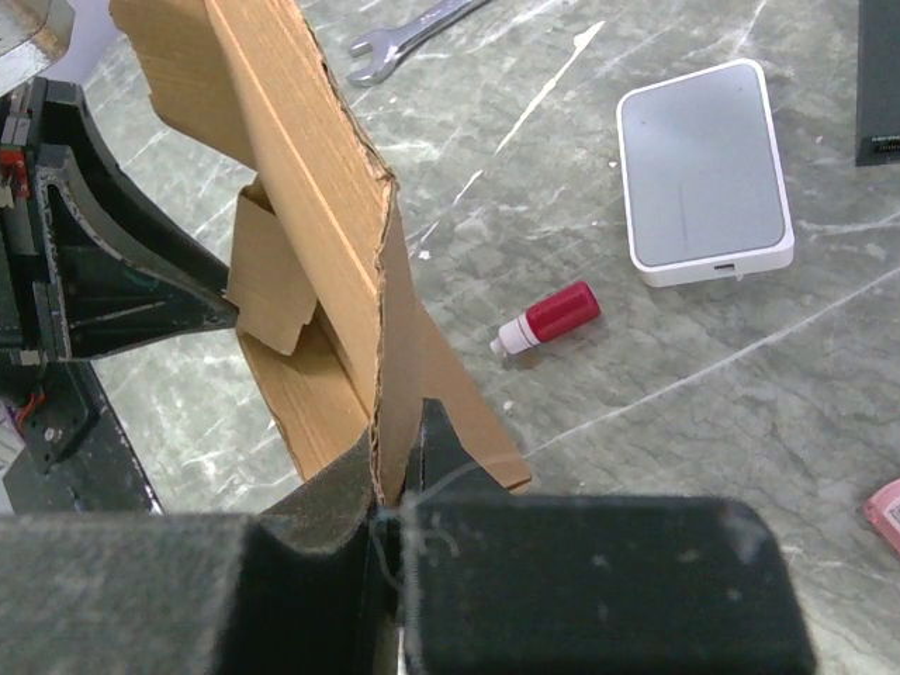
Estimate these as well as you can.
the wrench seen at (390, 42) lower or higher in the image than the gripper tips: higher
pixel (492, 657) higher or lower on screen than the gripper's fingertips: lower
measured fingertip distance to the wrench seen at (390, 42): 371 millimetres
